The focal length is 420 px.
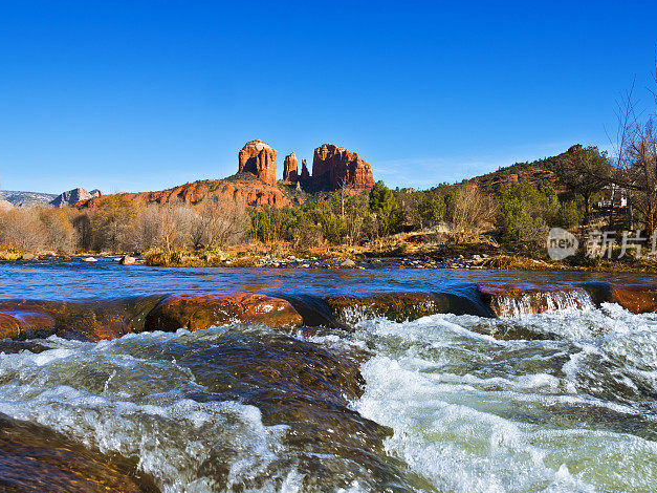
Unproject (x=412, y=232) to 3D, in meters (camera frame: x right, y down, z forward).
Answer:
(9.18, -1.53, 45.07)

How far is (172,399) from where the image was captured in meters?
3.09

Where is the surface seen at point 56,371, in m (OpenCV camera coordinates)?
(-2.16, 1.00, 3.54)

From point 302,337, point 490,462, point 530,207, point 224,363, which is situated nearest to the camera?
point 490,462

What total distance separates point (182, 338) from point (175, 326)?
2.84ft

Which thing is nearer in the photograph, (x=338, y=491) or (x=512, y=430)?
(x=338, y=491)

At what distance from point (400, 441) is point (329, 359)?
5.11 feet

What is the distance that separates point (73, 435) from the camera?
248 centimetres

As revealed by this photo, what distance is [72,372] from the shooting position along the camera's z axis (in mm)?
3536

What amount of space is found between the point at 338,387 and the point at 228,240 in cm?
4547

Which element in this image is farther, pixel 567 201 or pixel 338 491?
pixel 567 201

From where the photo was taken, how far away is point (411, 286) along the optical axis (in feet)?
33.7

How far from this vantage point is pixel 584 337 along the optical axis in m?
5.98

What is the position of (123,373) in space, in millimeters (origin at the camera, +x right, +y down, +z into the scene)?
(-1659, 1036, 3570)

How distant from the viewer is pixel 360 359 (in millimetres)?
4698

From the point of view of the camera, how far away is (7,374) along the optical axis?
11.1 ft

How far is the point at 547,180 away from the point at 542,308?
215ft

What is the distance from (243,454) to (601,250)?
60.7ft

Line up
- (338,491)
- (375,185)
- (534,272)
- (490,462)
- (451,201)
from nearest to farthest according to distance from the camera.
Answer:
(338,491)
(490,462)
(534,272)
(451,201)
(375,185)

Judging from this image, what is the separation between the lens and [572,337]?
5.96m

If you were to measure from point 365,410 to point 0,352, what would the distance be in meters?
3.34

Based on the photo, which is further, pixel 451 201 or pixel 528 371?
pixel 451 201

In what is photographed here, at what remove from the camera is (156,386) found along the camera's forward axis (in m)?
3.35
